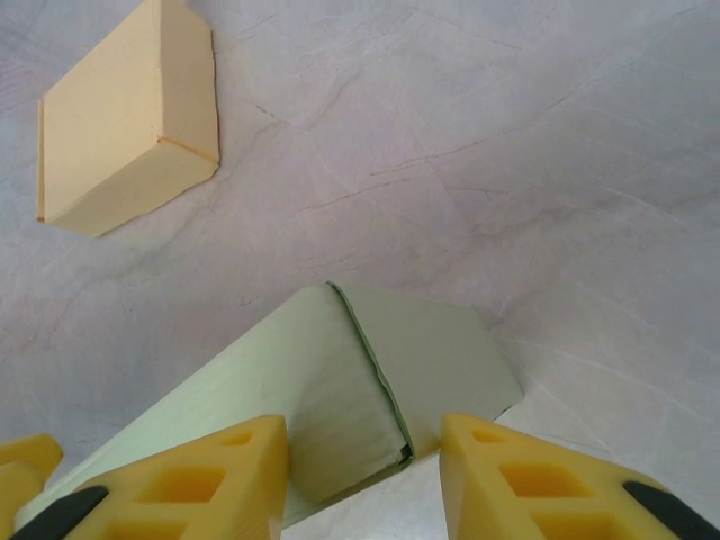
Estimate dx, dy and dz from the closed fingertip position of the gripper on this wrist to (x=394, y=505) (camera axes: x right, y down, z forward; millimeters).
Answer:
(15, 65, 95)

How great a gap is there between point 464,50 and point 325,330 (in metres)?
0.160

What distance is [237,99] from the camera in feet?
0.901

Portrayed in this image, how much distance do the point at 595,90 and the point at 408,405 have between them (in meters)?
0.145

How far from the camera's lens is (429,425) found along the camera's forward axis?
0.090 metres

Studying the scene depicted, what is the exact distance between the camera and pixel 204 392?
0.363ft

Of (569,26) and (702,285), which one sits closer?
(702,285)

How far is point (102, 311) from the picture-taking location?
1.089 ft

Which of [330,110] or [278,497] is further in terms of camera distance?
[330,110]

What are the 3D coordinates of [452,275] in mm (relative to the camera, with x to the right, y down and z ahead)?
(41, 1, 186)

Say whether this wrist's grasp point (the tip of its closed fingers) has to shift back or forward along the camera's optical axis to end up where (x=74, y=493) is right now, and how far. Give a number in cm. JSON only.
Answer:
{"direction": "back", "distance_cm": 3.0}

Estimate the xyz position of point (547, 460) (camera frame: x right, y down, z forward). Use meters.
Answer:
(0.031, 0.030, 0.070)

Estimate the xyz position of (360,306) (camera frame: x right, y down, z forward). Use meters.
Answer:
(0.001, 0.008, 0.097)

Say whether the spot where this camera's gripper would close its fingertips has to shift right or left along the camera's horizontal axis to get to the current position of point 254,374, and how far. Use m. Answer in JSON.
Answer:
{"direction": "left", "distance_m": 0.024}

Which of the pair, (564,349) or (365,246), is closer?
(564,349)

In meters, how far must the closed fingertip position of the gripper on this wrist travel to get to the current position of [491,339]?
0.092

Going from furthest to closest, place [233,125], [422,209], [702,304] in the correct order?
[233,125] → [422,209] → [702,304]

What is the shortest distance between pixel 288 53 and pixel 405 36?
3.02 inches

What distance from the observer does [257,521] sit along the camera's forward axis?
7.0 centimetres

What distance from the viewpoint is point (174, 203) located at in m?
0.298

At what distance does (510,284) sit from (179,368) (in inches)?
8.15

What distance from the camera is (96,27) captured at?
0.391 metres

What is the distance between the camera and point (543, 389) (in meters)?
0.162

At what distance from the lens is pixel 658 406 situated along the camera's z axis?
0.143 metres

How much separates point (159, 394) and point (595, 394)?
251 mm

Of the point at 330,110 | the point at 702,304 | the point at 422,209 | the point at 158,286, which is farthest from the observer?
the point at 158,286

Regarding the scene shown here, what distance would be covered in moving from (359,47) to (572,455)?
216 millimetres
